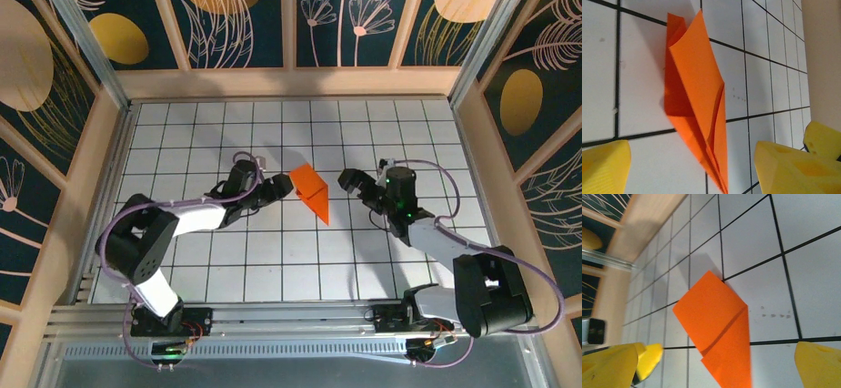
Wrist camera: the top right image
Could you estimate how far the paper at x=697, y=104 is from the fingertips of the gripper? I need it in mm. Number only. 68
